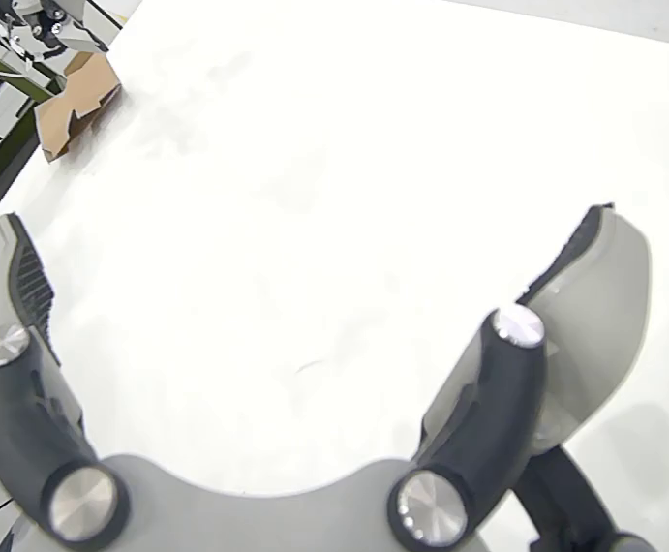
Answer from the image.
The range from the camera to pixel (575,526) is 86 millimetres.
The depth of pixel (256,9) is 501 millimetres.
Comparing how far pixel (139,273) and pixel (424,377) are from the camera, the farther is pixel (139,273).
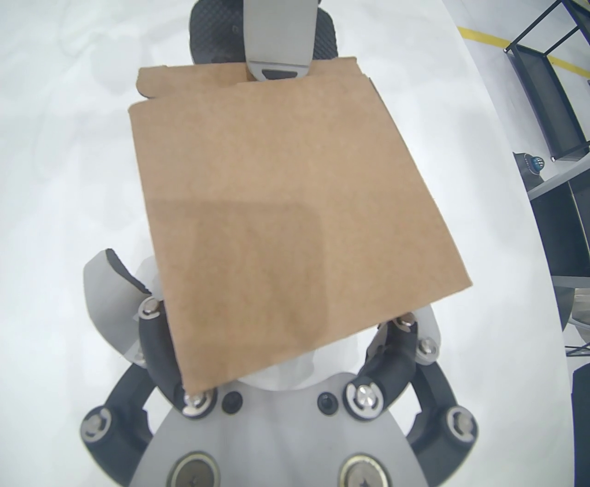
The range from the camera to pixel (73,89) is 128 millimetres.
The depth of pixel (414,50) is 207 millimetres.
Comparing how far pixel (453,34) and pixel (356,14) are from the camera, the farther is pixel (453,34).
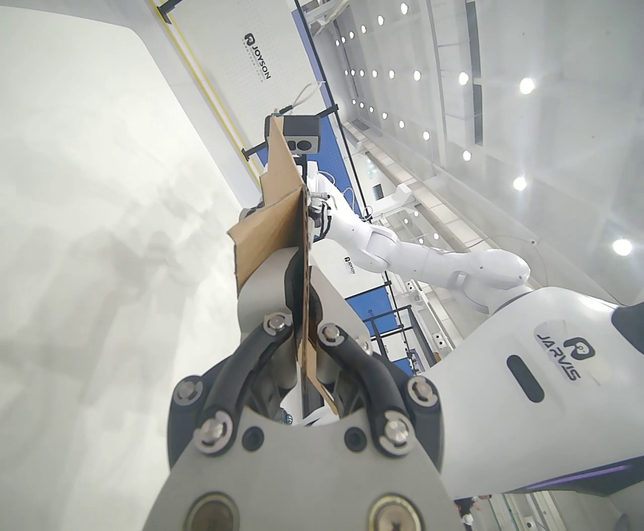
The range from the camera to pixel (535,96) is 2899 millimetres.
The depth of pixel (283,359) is 88 millimetres.
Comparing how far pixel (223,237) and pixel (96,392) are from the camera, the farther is pixel (223,237).
